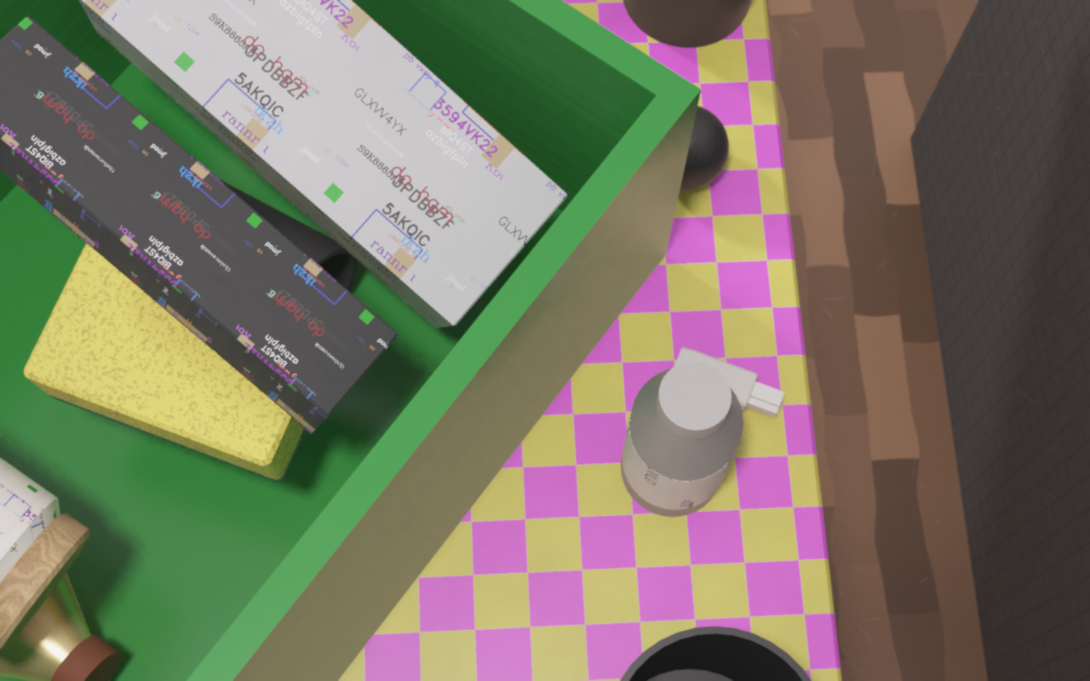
For the log: distance between the box at (180, 231) and the bottle at (680, 439), in centimetres? Answer: 22.1 centimeters
Is the box at (180, 231) farther from the camera than the point at (1085, 676), or is it the other way around? Answer: the point at (1085, 676)
Given 100 centimeters, is the bottle at (680, 439) nearer the camera than that? (Y/N) Answer: Y
Checking: how far is the point at (812, 100) from my camera right now, in centimetres? Answer: 157.7 centimeters
What distance is the point at (1021, 221) from the camera at, in centimetres? Answer: 124.3 centimeters
How far is the point at (319, 483) from me, looking through this camera, in centimetres? Answer: 74.5 centimeters
